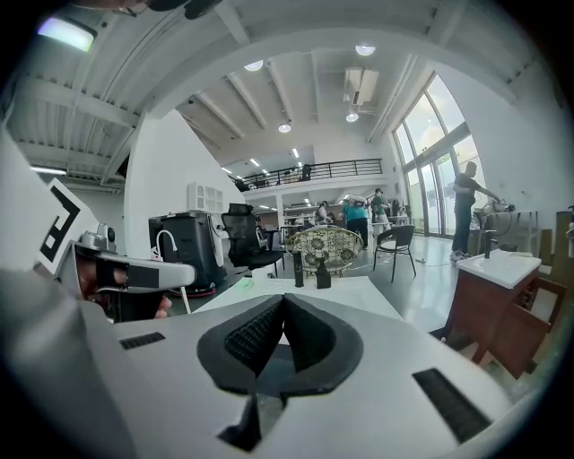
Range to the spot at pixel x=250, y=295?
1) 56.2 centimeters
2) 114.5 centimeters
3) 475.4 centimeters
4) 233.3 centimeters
1
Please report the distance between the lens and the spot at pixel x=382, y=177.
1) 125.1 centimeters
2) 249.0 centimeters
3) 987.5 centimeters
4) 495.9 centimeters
4
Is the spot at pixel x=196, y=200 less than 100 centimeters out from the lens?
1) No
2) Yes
1
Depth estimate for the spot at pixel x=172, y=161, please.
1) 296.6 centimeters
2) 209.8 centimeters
2
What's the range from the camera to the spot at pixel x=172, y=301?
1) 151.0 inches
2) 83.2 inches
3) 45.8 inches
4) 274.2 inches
3
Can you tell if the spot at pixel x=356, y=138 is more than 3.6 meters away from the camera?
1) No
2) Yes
2
